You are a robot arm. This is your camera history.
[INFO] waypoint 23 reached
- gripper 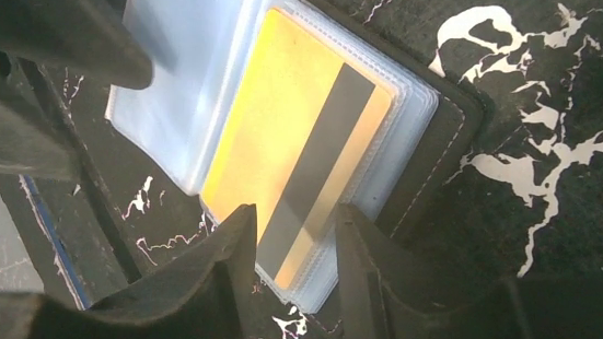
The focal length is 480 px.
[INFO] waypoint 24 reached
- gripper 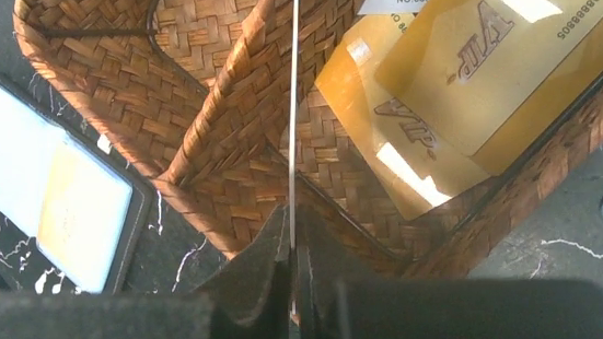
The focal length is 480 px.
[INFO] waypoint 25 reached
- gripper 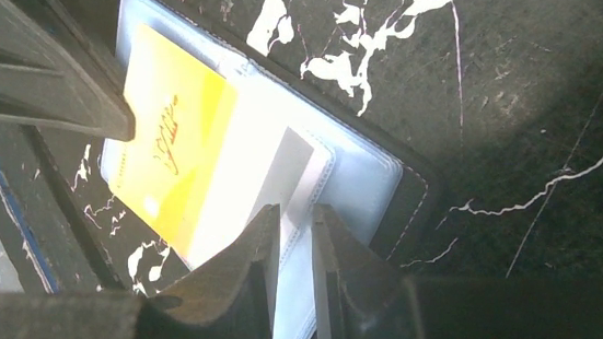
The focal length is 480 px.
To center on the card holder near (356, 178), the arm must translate right.
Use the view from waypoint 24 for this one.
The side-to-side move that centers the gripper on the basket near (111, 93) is 3.0in to the left.
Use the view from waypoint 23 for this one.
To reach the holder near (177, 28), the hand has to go left.
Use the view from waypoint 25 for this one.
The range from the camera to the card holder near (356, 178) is 5.5in.
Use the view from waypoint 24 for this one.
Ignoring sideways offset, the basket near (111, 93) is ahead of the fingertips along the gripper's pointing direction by 2.5in.
